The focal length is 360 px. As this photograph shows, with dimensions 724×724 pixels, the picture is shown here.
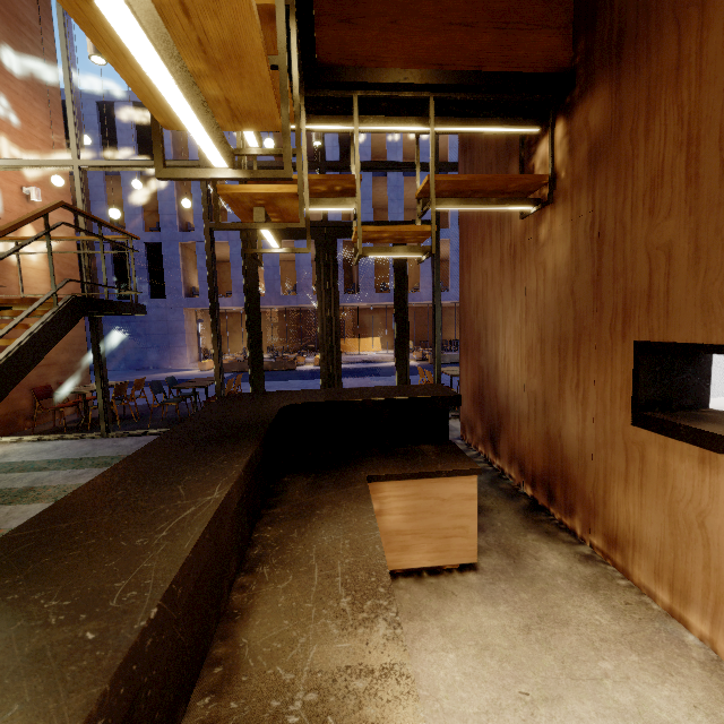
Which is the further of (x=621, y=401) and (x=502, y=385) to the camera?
(x=502, y=385)

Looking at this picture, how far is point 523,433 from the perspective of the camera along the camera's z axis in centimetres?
382

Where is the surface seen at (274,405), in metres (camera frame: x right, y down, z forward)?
(-0.69, 0.34, 2.86)

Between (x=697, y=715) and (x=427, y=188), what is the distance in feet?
11.7

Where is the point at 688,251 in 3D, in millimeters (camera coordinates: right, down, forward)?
(1798, -608, 1994)

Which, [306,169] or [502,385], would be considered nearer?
[306,169]

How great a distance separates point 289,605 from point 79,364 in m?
9.88

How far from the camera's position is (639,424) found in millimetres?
2297

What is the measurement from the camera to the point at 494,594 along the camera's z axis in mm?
2406

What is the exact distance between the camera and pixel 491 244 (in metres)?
4.38

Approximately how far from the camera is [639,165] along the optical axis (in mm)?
2279

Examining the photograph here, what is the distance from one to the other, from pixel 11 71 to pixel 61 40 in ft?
8.65

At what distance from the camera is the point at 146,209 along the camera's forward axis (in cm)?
2800

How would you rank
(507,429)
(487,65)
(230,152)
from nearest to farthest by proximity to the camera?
(230,152) → (487,65) → (507,429)

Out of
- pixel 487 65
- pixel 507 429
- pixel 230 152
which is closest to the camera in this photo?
pixel 230 152

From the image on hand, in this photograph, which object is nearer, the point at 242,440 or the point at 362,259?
the point at 242,440

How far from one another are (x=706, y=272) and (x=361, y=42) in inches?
109

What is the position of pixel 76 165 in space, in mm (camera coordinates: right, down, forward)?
(-4657, -3200, 5902)

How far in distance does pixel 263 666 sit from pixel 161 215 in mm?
25864

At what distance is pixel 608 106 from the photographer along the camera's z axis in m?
2.51

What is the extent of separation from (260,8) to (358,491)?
2.28 meters

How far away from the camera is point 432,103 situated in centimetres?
284

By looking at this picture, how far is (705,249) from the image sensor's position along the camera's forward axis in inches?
75.0
